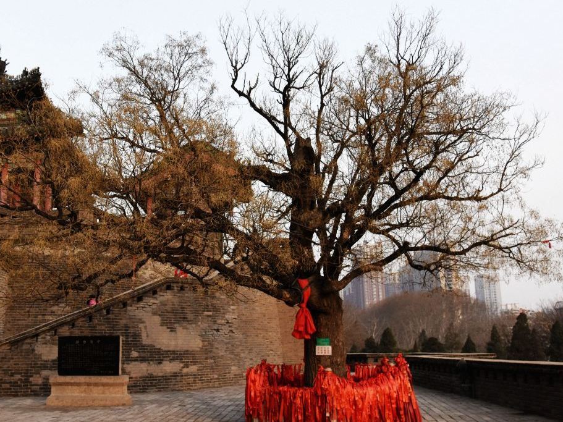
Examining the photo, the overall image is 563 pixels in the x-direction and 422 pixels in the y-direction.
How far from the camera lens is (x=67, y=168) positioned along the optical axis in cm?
1086

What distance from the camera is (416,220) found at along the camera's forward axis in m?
11.1

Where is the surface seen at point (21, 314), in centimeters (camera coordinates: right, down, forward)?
(-931, 370, 2050)

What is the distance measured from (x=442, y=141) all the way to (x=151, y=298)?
36.1ft

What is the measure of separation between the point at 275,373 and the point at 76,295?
12.2 meters

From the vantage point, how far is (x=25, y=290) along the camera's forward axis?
12185 mm

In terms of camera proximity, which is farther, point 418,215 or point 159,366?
point 159,366

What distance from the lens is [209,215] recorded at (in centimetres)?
1110

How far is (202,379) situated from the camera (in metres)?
18.3

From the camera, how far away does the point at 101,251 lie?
10696 millimetres

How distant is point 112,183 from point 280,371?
5082 millimetres

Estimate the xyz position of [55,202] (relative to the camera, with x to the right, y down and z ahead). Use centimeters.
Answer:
(-419, -16, 1066)

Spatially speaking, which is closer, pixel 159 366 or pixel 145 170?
pixel 145 170

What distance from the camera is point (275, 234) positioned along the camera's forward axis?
1044cm

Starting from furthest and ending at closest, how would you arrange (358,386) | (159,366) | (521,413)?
1. (159,366)
2. (521,413)
3. (358,386)

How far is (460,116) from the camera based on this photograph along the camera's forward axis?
36.1ft

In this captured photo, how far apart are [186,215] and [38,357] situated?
8.59 meters

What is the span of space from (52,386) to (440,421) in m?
9.27

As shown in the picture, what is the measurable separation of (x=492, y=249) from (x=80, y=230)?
7.99m

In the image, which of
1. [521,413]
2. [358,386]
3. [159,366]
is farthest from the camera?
[159,366]

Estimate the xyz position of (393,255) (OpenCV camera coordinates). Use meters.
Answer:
(2.17, 0.86, 11.23)

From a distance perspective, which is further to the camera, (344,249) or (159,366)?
(159,366)

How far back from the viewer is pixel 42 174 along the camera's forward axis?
10.7 m
